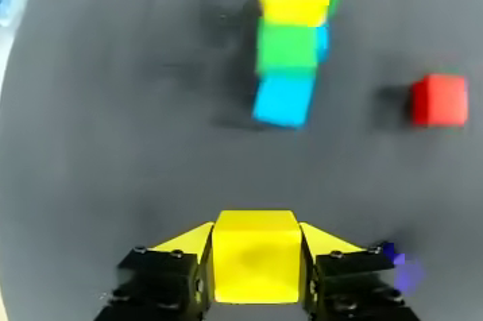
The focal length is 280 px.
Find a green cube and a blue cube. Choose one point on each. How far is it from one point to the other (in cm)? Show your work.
Green cube: at (286, 46), depth ~ 14.3 cm
Blue cube: at (283, 99), depth ~ 17.0 cm
Gap in the image plane ~ 2.6 cm
Depth gap = 17.0 - 14.3 = 2.7 cm
Total distance = sqrt(gap in the image plane**2 + depth gap**2) = sqrt(2.6**2 + 2.7**2) = 3.7 cm
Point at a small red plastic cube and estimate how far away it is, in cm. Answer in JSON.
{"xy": [439, 96], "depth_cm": 15.7}
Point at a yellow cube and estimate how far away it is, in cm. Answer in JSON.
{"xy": [257, 242], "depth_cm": 9.1}
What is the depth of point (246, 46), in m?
0.209
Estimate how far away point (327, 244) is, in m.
0.087
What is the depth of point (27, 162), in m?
0.231
